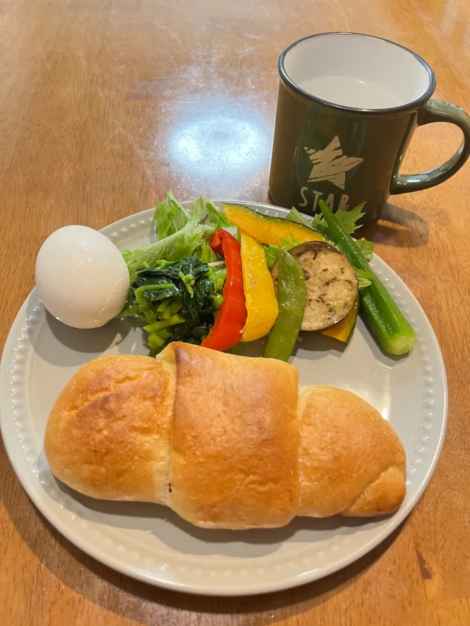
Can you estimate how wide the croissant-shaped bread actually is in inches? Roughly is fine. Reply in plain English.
3 inches
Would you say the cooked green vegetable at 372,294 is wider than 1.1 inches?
Nope
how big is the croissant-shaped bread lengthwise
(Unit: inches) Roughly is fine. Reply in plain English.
It comes to about 6 inches.
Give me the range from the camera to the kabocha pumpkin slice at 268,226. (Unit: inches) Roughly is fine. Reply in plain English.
Roughly 15 inches from the viewpoint.
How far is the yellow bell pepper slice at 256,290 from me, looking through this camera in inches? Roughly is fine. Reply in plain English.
Estimated at 13 inches.
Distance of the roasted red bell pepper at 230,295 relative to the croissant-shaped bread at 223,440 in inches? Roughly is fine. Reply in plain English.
4 inches or so.
